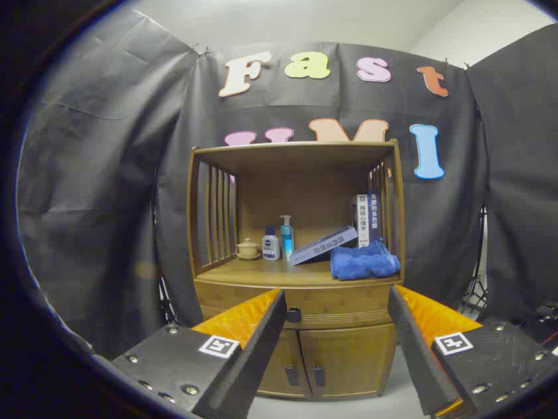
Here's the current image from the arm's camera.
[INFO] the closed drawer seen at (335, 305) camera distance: 472 millimetres
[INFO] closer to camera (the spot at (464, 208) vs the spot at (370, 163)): The spot at (370, 163)
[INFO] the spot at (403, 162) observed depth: 852 millimetres
